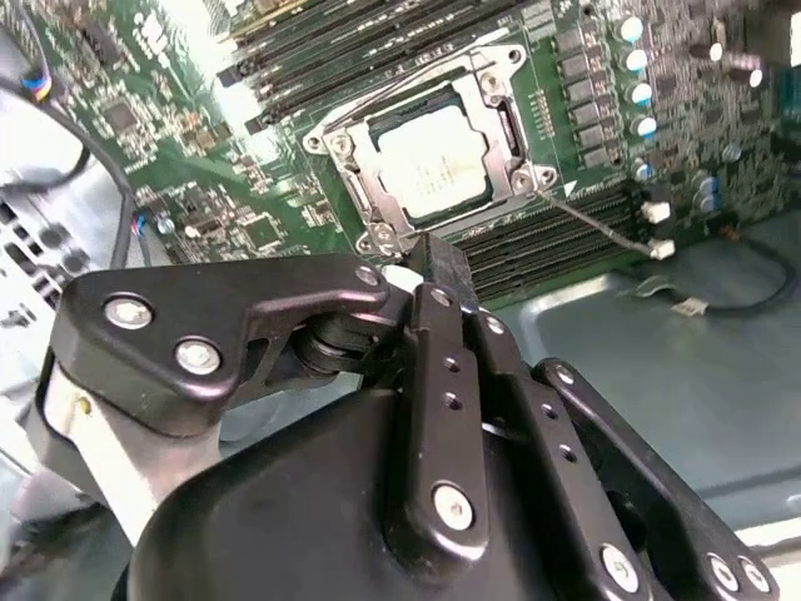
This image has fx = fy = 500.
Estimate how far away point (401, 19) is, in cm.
19.6
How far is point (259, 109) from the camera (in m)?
0.215
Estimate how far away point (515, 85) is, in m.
0.211
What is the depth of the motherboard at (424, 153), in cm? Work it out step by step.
Physical span ≈ 30.9 cm
Endpoints: (109, 153), (780, 153)
Span in pixels = 780 − 109 = 671 px
Depth = focal length × physical span / span in pixels = 500 × 30.9 / 671 = 23.0 cm
